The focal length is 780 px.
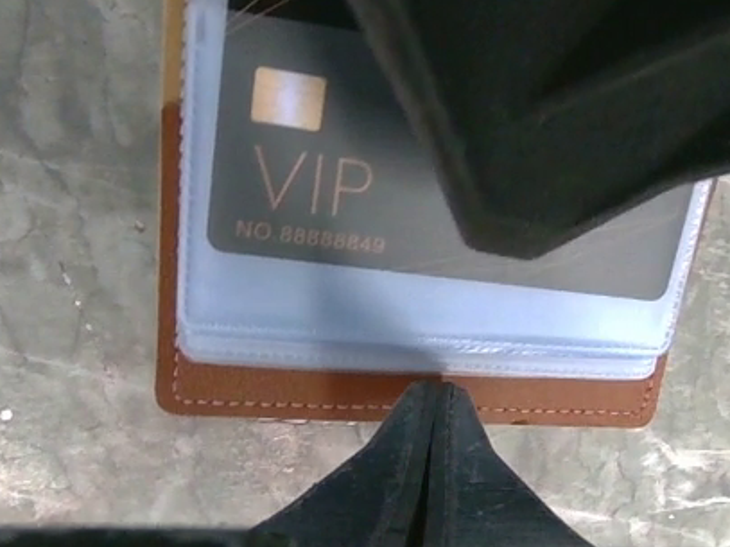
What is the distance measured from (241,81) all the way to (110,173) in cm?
3.4

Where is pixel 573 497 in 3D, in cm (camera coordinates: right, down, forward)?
(4.9, 5.2, 17.3)

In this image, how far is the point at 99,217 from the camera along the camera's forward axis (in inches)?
5.66

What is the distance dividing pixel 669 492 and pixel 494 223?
0.392ft

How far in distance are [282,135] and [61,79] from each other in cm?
4.0

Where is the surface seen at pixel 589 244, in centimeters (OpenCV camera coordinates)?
(4.0, -0.5, 13.4)

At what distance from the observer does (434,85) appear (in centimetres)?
6.6

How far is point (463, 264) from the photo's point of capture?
133 mm

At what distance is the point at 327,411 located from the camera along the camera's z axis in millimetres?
147

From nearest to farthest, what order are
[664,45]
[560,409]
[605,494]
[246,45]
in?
[664,45] < [246,45] < [560,409] < [605,494]

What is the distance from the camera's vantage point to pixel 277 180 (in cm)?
12.7

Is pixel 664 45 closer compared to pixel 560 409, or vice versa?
pixel 664 45

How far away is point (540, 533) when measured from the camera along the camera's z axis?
7.7cm

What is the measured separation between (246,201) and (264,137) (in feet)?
0.035

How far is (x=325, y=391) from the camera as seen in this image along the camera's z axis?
5.65 inches

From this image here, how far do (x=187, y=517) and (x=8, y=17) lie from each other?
0.098 metres

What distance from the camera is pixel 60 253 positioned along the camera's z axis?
0.145 meters

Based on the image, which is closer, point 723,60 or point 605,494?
point 723,60

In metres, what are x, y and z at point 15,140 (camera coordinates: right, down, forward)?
(-0.057, -0.022, 0.139)

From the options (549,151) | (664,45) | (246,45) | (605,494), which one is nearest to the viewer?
(664,45)

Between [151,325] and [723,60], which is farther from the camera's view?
[151,325]

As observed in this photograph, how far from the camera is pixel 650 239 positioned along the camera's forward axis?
0.137 metres
